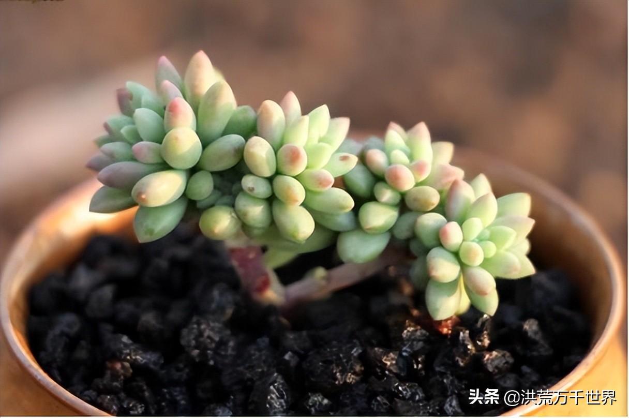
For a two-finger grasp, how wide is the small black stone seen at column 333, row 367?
About 1.0 centimeters

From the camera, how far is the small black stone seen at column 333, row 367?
About 18.1 centimeters

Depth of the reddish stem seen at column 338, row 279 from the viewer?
About 19.5 centimeters

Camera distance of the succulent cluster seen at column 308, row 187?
About 17.3 centimeters

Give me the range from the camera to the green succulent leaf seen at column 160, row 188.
About 16.8 centimeters

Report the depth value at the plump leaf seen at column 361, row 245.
About 17.7 centimeters

